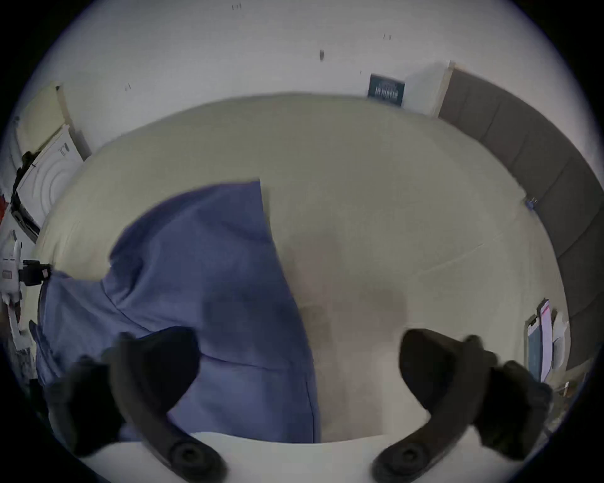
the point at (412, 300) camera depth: 129 mm
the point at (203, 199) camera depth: 186 mm
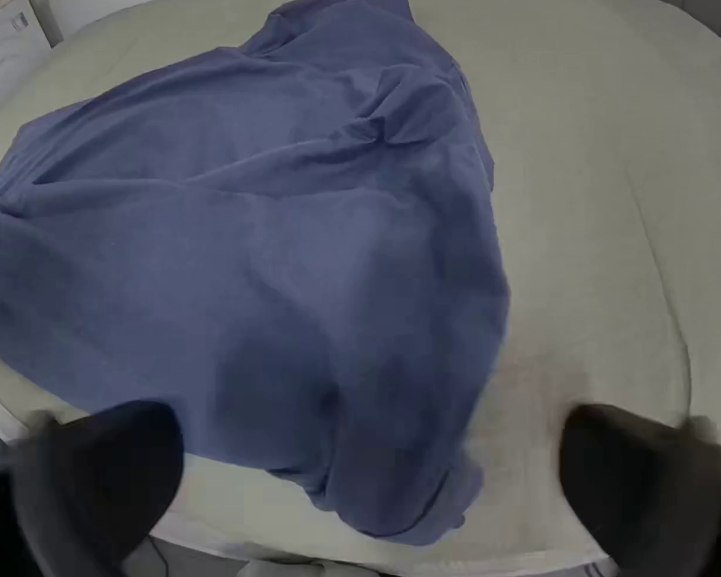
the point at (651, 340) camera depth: 156 mm
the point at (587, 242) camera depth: 185 mm
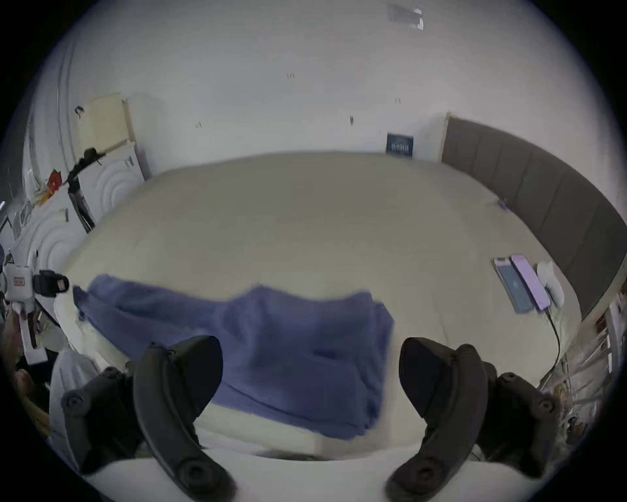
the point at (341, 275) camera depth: 286 mm
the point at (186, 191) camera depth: 631 mm
